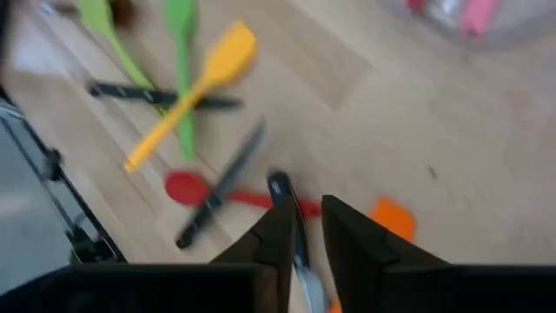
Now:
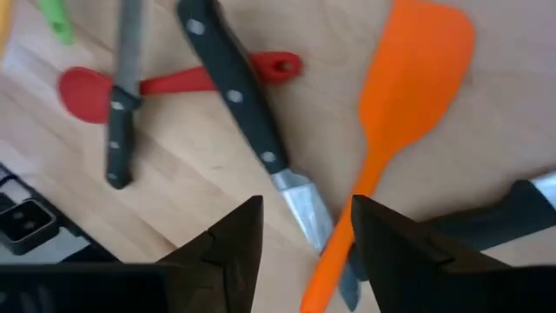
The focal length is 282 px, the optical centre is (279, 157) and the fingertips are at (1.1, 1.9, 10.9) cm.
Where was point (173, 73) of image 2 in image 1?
[249, 193]
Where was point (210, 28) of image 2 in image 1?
[284, 190]
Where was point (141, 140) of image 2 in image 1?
[209, 223]
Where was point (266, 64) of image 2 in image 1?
[306, 209]
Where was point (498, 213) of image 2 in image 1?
out of view
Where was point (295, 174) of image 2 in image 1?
[310, 271]
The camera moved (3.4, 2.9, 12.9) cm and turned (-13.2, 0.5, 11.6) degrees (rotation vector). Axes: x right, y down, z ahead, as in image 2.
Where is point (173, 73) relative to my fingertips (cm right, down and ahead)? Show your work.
Same point in image 1: (249, 193)
Lens distortion: small
Without the rotation = (249, 193) rotated by (13.2, -0.5, -11.6) degrees = (248, 134)
Disparity in x = 248 - 173 = 75 px
Pixels from centre = 248 - 279 = -31 px
Depth = (focal length * move right - pixels from centre * move ahead) / disparity = (282 * 3.4 - (-31) * 12.9) / 75 = (958.8 - (-399.9)) / 75 = 1358.7 / 75 = 18.1 cm
Right of the camera = (x - centre x) * depth / focal length = (173 - 279) * 18.1 / 282 = -6.8 cm
Down from the camera = (y - centre y) * depth / focal length = (73 - 157) * 18.1 / 282 = -5.4 cm
Offset = (right, down, depth) - fingertips = (-6.8, -5.4, 18.1) - (1.1, 1.9, 10.9) = (-7.9, -7.3, 7.2) cm
Would the fingertips close on that exact spot? no
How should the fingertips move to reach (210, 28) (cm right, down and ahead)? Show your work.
Same point in image 1: (284, 190)
Lens distortion: small
Without the rotation = (284, 190) rotated by (13.2, -0.5, -11.6) degrees = (281, 124)
Disparity in y = 124 - 28 = 96 px
Pixels from centre = 124 - 157 = -33 px
Depth = (focal length * move down - pixels from centre * move ahead) / disparity = (282 * 2.9 - (-33) * 12.9) / 96 = (817.8 - (-425.7)) / 96 = 1243.5 / 96 = 13.0 cm
Right of the camera = (x - centre x) * depth / focal length = (210 - 279) * 13.0 / 282 = -3.2 cm
Down from the camera = (y - centre y) * depth / focal length = (28 - 157) * 13.0 / 282 = -5.9 cm
Offset = (right, down, depth) - fingertips = (-3.2, -5.9, 13.0) - (1.1, 1.9, 10.9) = (-4.3, -7.8, 2.1) cm
Would the fingertips close on that exact spot? no
